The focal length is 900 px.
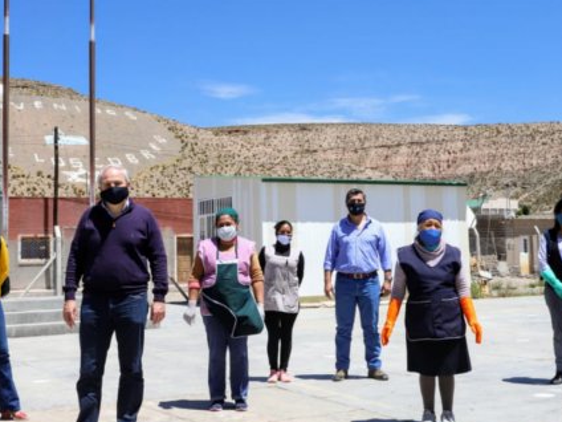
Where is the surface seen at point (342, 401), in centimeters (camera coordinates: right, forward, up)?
(54, 804, -168)

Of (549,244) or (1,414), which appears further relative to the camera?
(549,244)

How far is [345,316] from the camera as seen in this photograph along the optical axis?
9.45 metres

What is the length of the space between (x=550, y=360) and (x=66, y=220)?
95.1 feet

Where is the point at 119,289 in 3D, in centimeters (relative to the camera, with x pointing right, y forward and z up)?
(-111, 620, -54)

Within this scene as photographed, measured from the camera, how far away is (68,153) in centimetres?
7821

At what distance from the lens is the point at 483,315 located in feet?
56.9

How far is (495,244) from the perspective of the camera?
42.4 metres

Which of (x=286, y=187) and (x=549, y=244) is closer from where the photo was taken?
(x=549, y=244)

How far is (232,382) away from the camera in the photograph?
7648mm

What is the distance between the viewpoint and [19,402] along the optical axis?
7492 millimetres

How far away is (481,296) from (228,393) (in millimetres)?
16007

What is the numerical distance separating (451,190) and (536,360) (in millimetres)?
13523

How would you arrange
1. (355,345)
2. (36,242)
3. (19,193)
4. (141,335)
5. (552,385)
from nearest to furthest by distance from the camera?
(141,335) < (552,385) < (355,345) < (36,242) < (19,193)

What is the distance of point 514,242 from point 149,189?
36.4m

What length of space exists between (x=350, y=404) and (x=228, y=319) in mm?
1322

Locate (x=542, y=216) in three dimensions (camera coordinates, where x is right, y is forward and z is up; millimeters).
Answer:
(13446, 46470, -302)

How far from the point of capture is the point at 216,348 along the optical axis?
7750mm

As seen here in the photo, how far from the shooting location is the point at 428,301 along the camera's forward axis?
22.1ft

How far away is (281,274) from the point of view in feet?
30.6

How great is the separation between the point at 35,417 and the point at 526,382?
4.68 meters

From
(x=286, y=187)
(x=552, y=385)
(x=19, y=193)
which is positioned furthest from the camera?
(x=19, y=193)

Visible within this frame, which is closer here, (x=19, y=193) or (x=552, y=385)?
(x=552, y=385)
